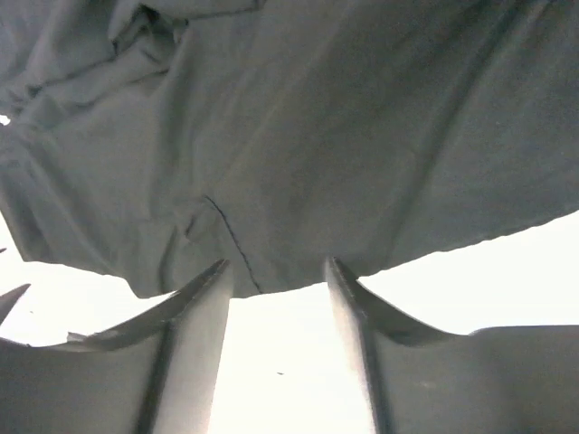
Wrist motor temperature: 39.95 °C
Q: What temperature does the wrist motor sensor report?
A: 39.95 °C
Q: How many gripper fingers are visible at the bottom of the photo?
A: Two fingers
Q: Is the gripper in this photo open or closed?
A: The gripper is open.
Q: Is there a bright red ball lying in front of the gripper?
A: No, there isn't.
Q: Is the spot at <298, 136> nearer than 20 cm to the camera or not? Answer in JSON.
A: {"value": false}
